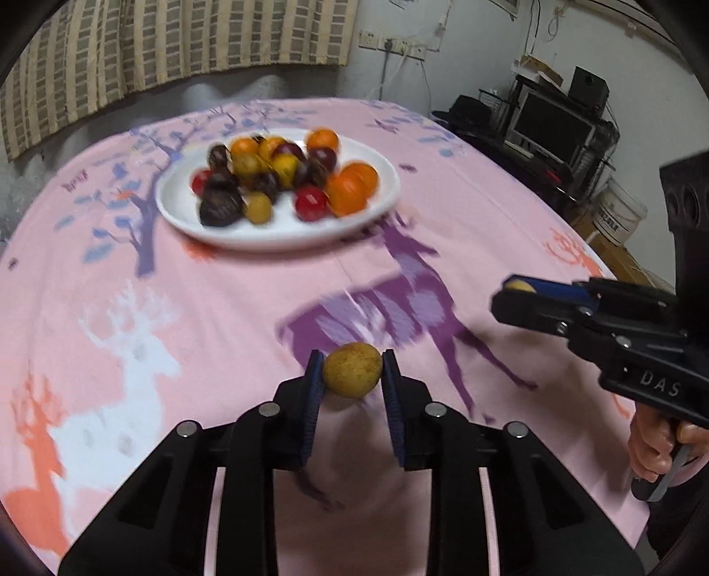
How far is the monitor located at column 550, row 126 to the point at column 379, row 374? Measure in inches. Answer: 60.6 in
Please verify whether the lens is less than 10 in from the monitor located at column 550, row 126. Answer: nope
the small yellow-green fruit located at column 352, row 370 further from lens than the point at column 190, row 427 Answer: yep
